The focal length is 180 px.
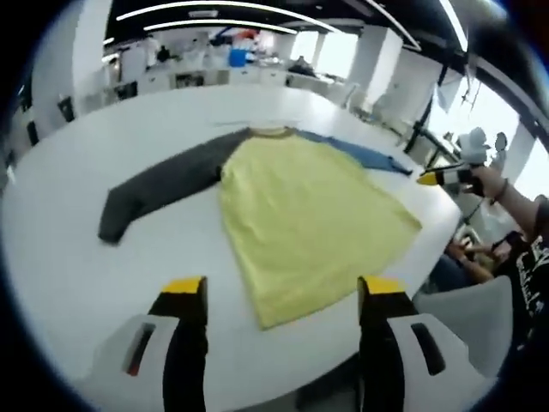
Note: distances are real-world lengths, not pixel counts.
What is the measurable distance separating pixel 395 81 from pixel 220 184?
5235mm

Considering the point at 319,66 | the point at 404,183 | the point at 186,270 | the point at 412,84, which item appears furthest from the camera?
the point at 319,66

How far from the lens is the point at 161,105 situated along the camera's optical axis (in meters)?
0.541

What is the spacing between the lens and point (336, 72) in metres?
4.000

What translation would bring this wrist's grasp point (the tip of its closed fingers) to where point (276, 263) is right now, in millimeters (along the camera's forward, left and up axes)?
(90, 4, -25)

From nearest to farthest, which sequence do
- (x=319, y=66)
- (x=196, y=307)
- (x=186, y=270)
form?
1. (x=196, y=307)
2. (x=186, y=270)
3. (x=319, y=66)

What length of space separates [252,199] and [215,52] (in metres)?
2.343

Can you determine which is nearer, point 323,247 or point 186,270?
point 186,270

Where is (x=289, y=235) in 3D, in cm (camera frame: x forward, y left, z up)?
(24.6, -1.1, -4.5)

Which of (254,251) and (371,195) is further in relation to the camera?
(371,195)

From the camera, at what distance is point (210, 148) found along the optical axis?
363mm

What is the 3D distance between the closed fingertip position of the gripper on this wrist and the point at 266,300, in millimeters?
81

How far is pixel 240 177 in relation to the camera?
310 mm

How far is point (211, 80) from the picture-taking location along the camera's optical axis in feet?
10.686

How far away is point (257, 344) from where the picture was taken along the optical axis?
14.2 centimetres

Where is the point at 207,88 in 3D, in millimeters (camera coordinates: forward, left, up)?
(759, 389, 592)

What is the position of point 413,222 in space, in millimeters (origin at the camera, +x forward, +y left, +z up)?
(319, -285, -44)

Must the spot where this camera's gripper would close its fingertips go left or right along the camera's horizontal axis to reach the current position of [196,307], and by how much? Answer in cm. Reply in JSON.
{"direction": "left", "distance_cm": 3.9}

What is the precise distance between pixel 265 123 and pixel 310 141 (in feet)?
0.496

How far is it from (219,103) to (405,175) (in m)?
0.703

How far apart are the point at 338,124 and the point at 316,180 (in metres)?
0.441

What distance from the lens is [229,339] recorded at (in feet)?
0.460

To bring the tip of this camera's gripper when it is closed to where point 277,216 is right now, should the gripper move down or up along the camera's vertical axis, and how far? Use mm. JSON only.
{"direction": "up", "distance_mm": 30}

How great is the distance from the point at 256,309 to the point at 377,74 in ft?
14.978

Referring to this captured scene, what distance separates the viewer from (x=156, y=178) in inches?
10.65

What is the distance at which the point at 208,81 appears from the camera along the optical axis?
335.3 cm

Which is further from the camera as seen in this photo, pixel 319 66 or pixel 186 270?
pixel 319 66
